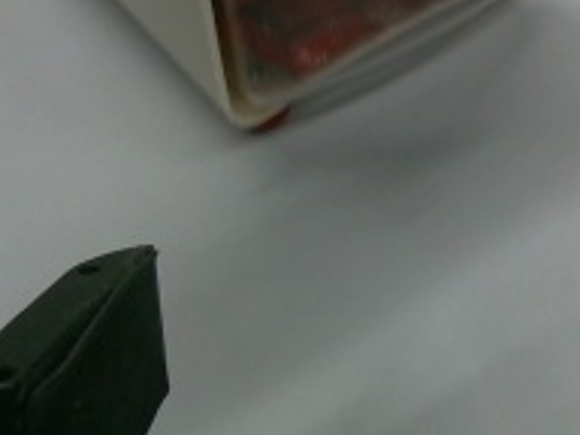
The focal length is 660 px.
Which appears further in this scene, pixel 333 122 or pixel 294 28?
pixel 333 122

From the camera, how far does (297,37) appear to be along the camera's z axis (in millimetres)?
155

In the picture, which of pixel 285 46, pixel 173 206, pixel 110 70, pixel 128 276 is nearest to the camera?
pixel 128 276

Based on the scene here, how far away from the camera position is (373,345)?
0.489 ft

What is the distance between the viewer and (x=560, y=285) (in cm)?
15.4

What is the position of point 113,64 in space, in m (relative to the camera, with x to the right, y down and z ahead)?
(-0.054, -0.047, 0.212)

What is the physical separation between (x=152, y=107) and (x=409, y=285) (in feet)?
0.310

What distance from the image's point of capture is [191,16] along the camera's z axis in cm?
14.8

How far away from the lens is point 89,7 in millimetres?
229

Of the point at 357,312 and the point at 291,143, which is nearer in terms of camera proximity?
the point at 357,312

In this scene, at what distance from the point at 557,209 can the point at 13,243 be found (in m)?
0.140

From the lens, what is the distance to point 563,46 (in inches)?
7.99

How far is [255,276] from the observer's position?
6.41 inches

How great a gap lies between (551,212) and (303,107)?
0.077 m

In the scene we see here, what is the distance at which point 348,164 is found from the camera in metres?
0.181

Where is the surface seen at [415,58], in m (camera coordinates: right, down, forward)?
(0.040, -0.050, 0.204)

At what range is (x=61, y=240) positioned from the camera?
17.4 centimetres

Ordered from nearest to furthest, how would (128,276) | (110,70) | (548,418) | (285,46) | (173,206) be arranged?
(128,276)
(548,418)
(285,46)
(173,206)
(110,70)

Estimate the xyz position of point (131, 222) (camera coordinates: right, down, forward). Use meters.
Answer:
(-0.040, 0.001, 0.175)

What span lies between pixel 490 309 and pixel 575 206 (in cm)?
4.0

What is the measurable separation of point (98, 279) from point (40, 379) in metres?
0.020

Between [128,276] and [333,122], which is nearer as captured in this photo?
[128,276]

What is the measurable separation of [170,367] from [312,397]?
0.108 feet
